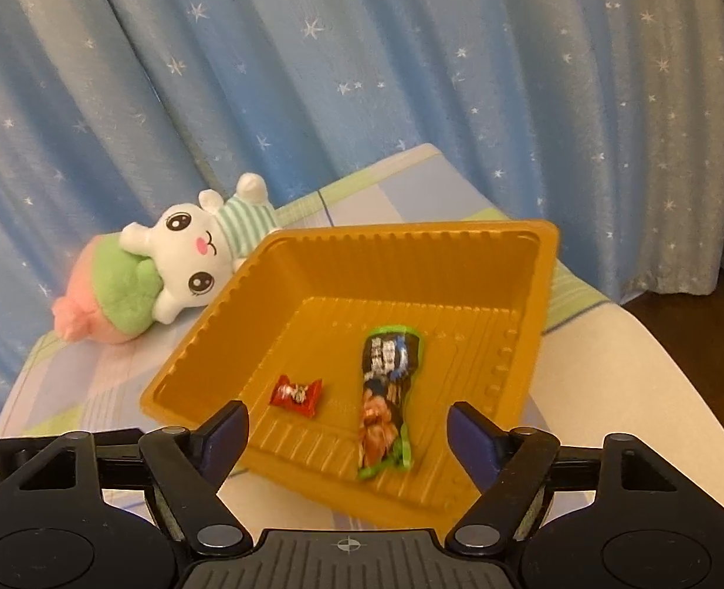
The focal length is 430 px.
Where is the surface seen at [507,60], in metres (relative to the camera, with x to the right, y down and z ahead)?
(0.257, -0.408, 0.663)

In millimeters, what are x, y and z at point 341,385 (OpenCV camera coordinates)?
(-16, 71, 338)

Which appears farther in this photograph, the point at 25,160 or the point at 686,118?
the point at 686,118

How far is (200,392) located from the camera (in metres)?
0.343

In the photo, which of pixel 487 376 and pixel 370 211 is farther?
pixel 370 211

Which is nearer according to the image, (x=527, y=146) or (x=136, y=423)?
(x=136, y=423)

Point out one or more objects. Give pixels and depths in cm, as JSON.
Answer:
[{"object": "golden plastic tray", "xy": [537, 280], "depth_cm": 24.9}, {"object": "long green-edged snack packet", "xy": [385, 397], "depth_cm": 28.0}, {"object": "small red candy", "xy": [295, 395], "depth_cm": 32.2}]

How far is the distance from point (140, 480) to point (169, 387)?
0.891 feet

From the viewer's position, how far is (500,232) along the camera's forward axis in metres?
0.295

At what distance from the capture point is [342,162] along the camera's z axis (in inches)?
26.46

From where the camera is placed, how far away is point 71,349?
23.13 inches

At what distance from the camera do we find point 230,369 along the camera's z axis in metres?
0.367

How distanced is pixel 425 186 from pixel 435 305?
0.704 feet

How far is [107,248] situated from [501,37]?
0.690m

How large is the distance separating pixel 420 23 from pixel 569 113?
29.7 cm

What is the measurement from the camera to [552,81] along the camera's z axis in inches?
25.35

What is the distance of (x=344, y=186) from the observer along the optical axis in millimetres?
606

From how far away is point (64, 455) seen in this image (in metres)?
0.071
